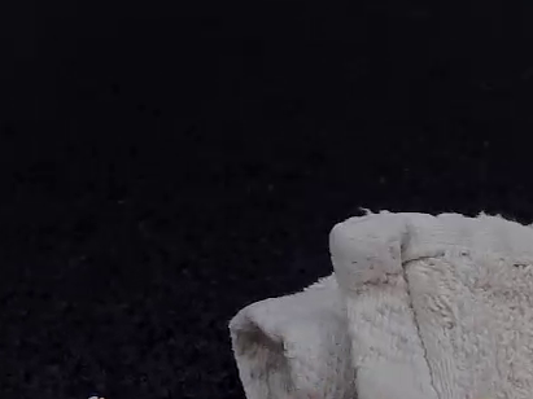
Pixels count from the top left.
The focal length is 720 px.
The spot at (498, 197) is 0.000 m above the work surface.
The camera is 0.145 m above the work surface.
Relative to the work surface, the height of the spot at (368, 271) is 0.041 m.
